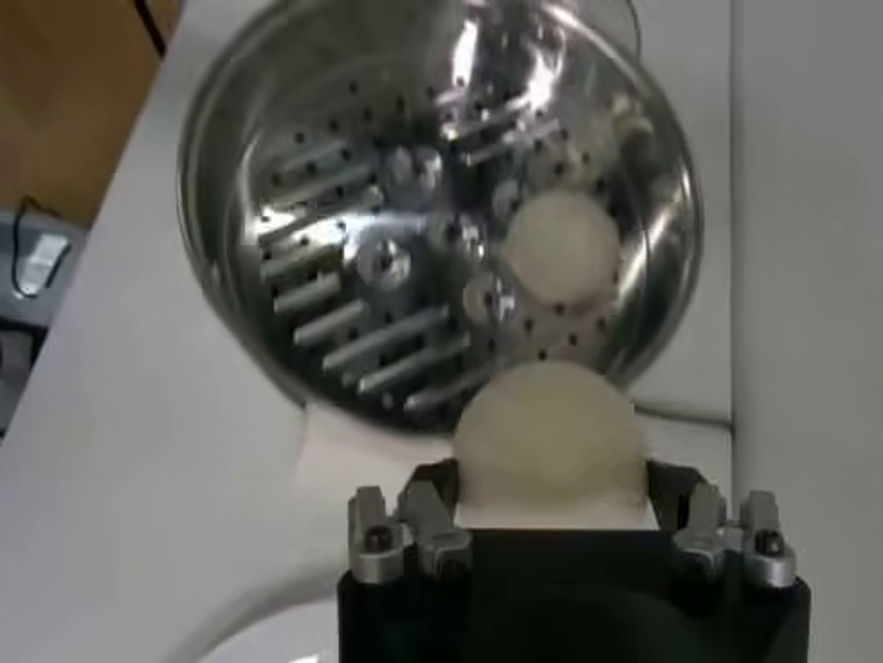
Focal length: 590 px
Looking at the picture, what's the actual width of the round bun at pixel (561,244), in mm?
Best guess: 70 millimeters.

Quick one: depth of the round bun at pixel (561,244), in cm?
The round bun at pixel (561,244) sits about 36.8 centimeters away.

